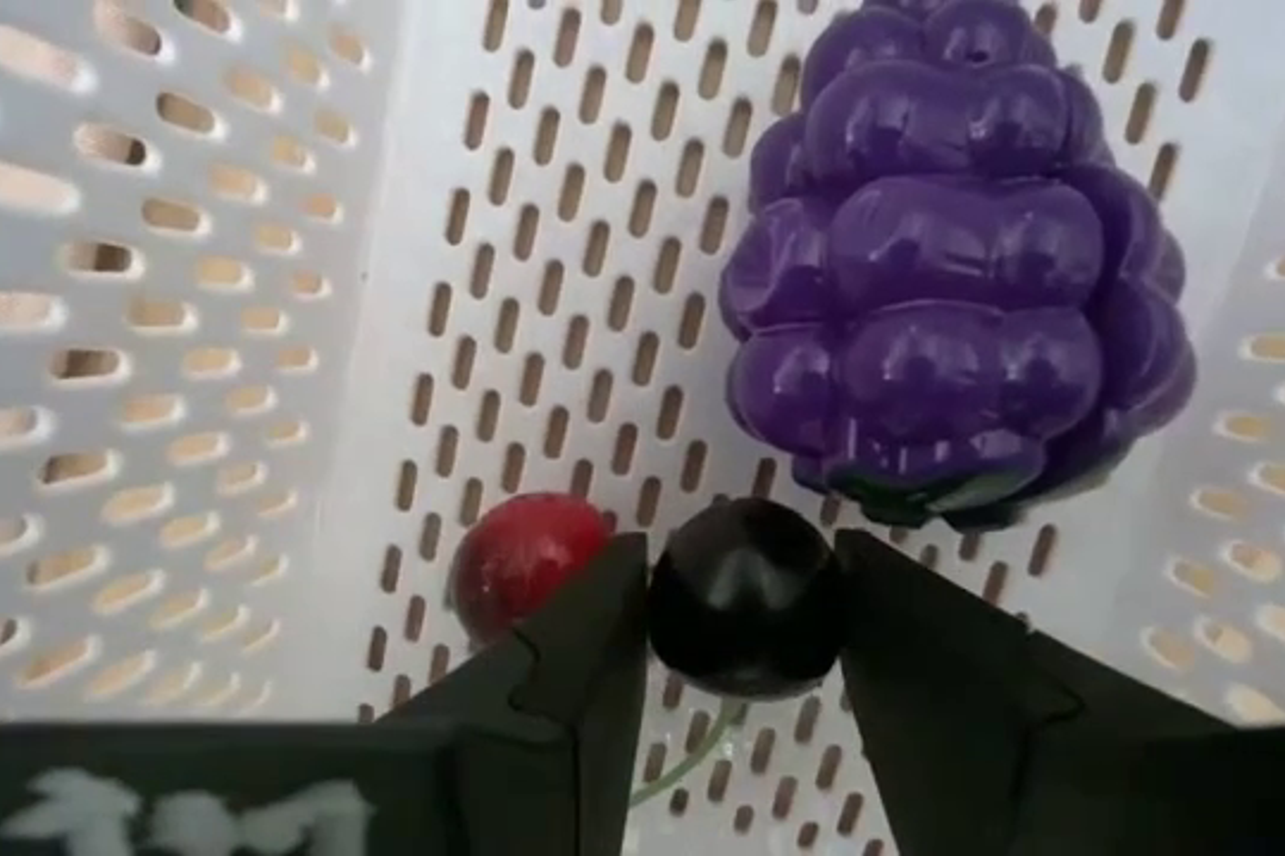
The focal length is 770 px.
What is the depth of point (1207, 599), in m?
0.11
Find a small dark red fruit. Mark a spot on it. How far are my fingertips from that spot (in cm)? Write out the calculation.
Where the fingertips would meet: pixel (739, 562), depth ≈ 10.9 cm
Small dark red fruit: pixel (523, 566), depth ≈ 10.6 cm
Forward = object depth - fingertip depth = 10.6 - 10.9 = -0.3 cm
Right of the fingertips ≈ -3.0 cm
Down from the fingertips ≈ 0.0 cm
Distance = sqrt(forward^2 + right^2 + down^2) = sqrt((-0.3)^2 + (-3.0)^2 + 0.0^2) = 3.0 cm
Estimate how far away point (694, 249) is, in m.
0.12
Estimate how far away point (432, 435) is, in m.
0.13
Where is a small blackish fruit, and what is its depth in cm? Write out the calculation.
Location: (747, 592)
Edges: (742, 696), (753, 499)
Size in pixels = sqrt((753 - 742)^2 + (696 - 499)^2) = 197 px
True size ≈ 2.5 cm
Distance from the camera = focal length * true size / size in pixels = 770 * 2.5 / 197 = 9.8 cm
